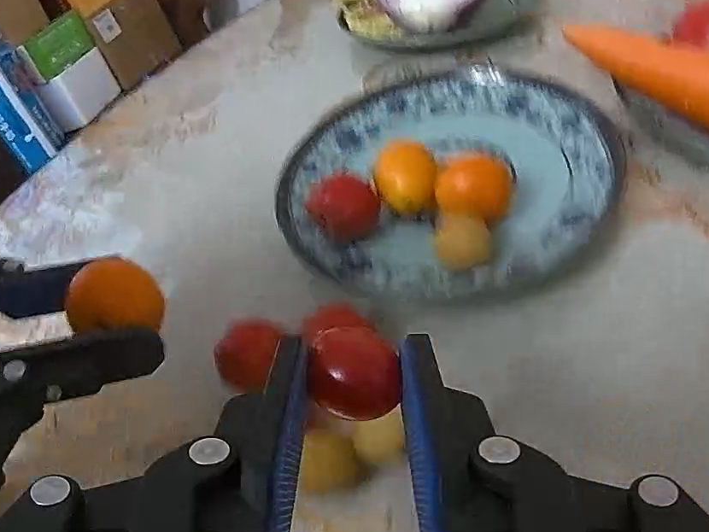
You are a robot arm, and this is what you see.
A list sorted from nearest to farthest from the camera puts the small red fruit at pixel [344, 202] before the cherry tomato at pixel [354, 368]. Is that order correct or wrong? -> wrong
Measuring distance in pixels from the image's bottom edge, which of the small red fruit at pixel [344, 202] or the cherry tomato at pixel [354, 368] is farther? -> the small red fruit
